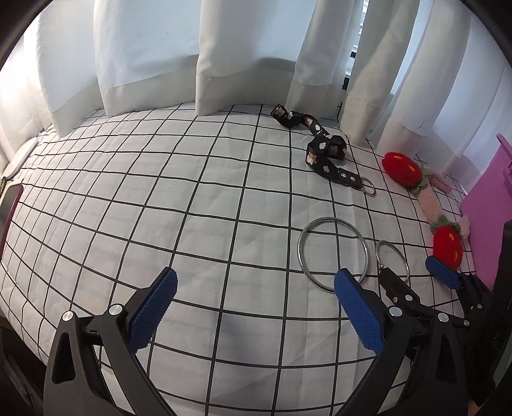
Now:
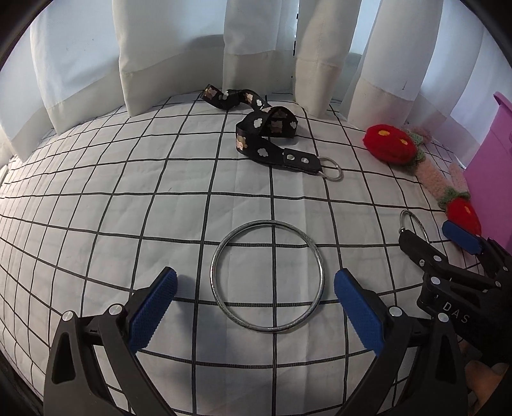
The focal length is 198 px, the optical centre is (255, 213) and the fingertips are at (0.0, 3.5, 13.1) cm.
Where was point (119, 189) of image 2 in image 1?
[205, 178]
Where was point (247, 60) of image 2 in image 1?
[311, 89]
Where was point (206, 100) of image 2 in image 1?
[275, 116]
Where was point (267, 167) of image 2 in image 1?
[327, 179]
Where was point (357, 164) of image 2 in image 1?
[385, 185]
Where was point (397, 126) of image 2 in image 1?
[411, 156]
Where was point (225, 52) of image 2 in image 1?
[294, 79]
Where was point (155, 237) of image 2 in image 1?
[250, 221]
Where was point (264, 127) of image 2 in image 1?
[326, 149]
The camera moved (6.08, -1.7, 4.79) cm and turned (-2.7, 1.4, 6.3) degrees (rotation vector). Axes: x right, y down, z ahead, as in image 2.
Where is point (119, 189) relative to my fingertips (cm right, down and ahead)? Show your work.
In image 1: (205, 178)
Lens distortion: too large to triangulate
Depth ≈ 14.2 cm
Right of the camera ≈ -12.0 cm
Down from the camera ≈ -2.2 cm
Offset = (right, down, depth) - fingertips = (-12.0, -2.2, 14.2) - (0.0, 3.5, 13.1) = (-12.0, -5.7, 1.1) cm
Between the fingers? no
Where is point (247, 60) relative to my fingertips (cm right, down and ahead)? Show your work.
In image 1: (311, 89)
Lens distortion: too large to triangulate
Depth ≈ 17.1 cm
Right of the camera ≈ -0.9 cm
Down from the camera ≈ -17.2 cm
Offset = (right, down, depth) - fingertips = (-0.9, -17.2, 17.1) - (0.0, 3.5, 13.1) = (-0.9, -20.7, 4.0) cm
Between the fingers? no
